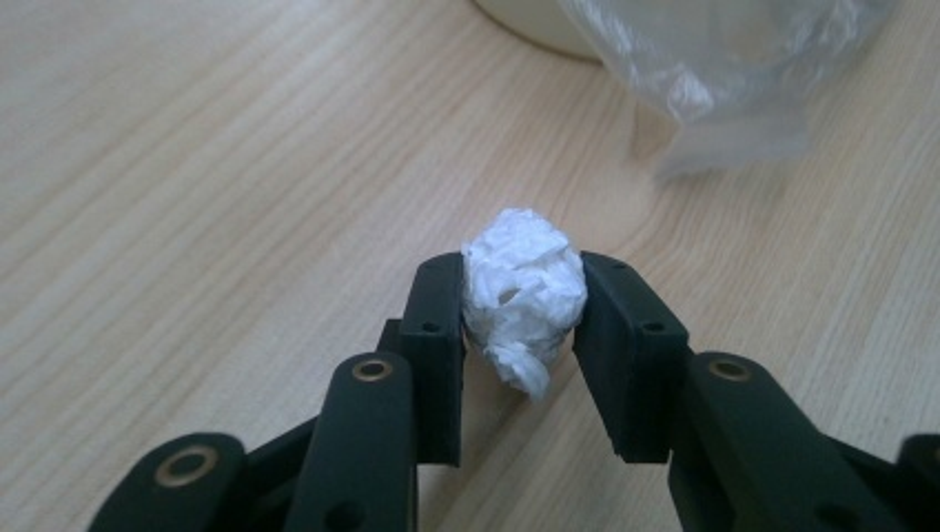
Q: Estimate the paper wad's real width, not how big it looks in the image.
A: Somewhere near 24 mm.
